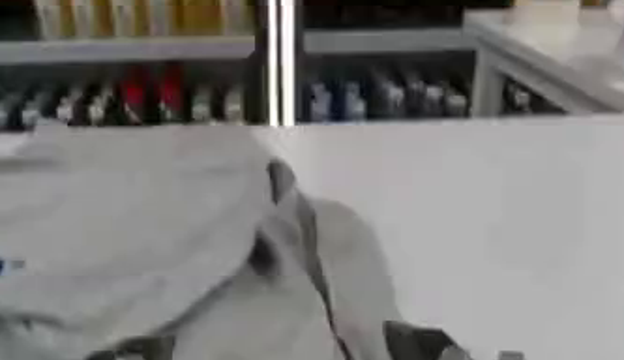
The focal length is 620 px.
nearer item, the shirt at x=40, y=233 vs the surface at x=177, y=306 = the surface at x=177, y=306
the surface at x=263, y=263 distance to camera = 344 mm
true distance the shirt at x=40, y=233 to the surface at x=192, y=72 = 1113 mm
farther of the surface at x=461, y=220 and the surface at x=568, y=83 = the surface at x=568, y=83
the surface at x=533, y=85 distance from lens = 951 mm
